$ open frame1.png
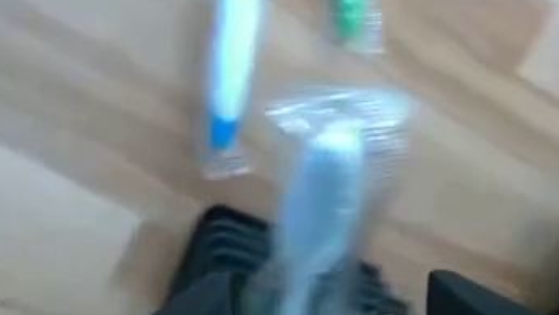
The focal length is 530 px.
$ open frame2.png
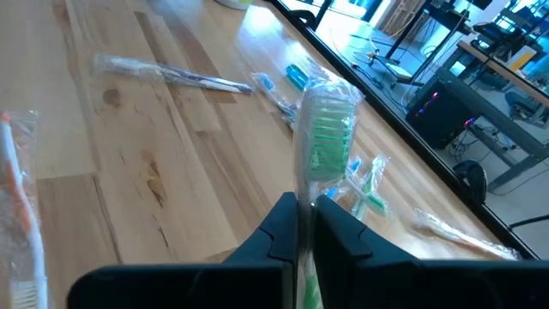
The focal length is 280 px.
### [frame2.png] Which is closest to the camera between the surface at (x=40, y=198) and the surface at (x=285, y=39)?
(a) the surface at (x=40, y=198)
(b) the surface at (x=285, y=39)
(a) the surface at (x=40, y=198)

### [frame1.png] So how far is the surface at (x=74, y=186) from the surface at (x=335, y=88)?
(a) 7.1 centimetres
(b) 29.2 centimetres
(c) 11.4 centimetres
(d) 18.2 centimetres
(c) 11.4 centimetres

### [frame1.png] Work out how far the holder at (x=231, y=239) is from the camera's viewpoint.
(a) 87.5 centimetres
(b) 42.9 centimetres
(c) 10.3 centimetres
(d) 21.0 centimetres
(d) 21.0 centimetres

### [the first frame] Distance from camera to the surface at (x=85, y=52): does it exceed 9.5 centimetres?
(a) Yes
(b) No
(a) Yes

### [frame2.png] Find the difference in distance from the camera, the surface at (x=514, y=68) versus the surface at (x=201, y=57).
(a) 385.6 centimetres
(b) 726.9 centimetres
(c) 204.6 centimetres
(c) 204.6 centimetres

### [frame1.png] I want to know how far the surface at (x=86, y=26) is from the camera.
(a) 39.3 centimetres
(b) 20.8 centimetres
(b) 20.8 centimetres

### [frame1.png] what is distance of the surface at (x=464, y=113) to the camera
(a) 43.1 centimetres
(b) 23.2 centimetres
(b) 23.2 centimetres

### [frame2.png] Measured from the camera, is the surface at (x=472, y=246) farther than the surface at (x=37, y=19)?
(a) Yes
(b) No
(a) Yes

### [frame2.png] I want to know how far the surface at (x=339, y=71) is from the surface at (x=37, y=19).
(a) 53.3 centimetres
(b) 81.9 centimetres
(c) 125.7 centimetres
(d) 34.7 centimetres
(a) 53.3 centimetres

